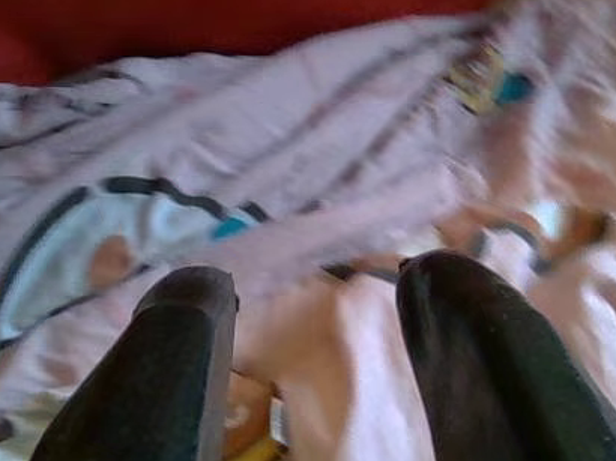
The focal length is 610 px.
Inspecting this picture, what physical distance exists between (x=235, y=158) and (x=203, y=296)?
1.026 feet

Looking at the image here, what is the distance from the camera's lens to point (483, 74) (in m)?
0.531

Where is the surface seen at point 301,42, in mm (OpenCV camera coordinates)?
(-6, -154, 504)

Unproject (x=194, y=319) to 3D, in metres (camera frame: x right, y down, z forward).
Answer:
(-0.015, 0.012, 0.077)

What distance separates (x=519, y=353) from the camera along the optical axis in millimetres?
66

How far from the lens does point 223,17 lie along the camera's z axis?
43.8 cm

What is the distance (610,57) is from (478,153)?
21.0cm

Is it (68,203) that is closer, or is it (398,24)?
(68,203)

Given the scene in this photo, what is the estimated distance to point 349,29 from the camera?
0.514 meters

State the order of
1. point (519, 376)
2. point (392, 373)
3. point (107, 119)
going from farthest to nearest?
point (107, 119) > point (392, 373) > point (519, 376)

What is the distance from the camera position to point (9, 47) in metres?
0.377

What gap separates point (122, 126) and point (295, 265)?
139 millimetres

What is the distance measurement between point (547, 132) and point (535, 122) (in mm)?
15

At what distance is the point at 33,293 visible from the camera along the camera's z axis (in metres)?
0.329

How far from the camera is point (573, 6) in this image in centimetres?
60.6

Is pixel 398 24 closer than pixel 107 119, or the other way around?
pixel 107 119

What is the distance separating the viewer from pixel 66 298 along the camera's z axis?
33.4 centimetres

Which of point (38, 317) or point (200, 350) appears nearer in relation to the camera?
point (200, 350)

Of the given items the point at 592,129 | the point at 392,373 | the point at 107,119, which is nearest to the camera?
the point at 392,373

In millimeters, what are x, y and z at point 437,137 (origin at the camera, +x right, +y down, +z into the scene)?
(101, -73, 476)

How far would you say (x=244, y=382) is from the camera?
295 mm

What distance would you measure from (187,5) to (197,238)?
0.164 metres

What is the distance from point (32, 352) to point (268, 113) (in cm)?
21.4
